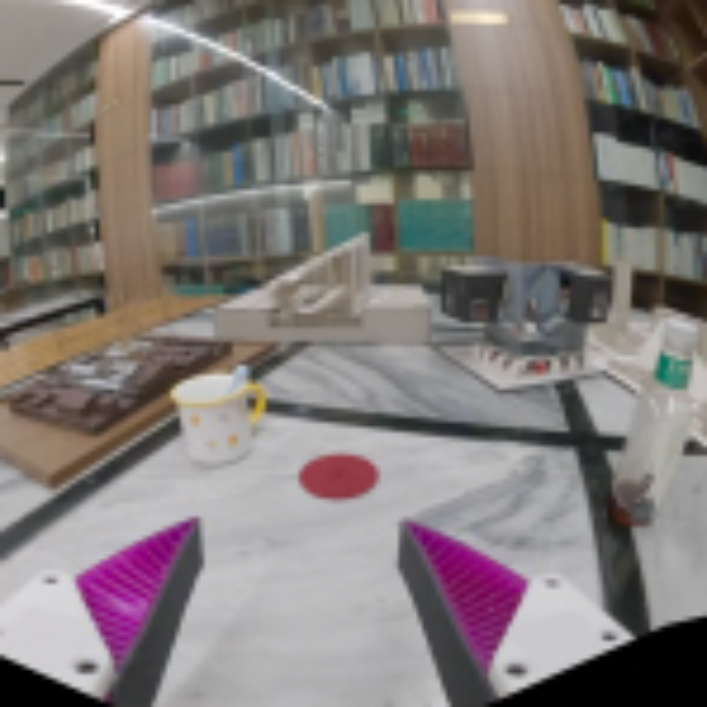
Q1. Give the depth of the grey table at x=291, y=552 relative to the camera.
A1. 0.34 m

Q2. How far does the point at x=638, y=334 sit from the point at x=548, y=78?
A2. 1.70 m

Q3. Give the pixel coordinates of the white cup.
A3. x=215, y=415

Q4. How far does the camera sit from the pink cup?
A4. I don't see a pink cup.

